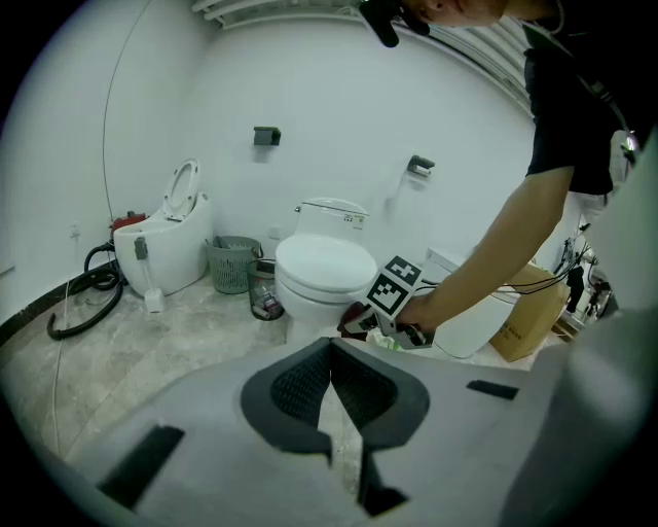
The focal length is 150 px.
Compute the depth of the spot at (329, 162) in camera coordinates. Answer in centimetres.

Approximately 100.0 cm.

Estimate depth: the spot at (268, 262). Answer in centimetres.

Approximately 125.4 cm.

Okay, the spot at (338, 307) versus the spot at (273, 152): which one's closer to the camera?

The spot at (338, 307).

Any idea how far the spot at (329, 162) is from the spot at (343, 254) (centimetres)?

Approximately 83.0 cm.

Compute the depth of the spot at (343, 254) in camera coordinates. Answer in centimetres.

Approximately 56.0 cm.

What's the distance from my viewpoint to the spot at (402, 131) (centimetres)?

Approximately 89.1 cm.

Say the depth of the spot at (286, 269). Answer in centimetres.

Approximately 37.6 cm.

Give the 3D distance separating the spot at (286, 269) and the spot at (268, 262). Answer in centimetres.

Approximately 96.5 cm.

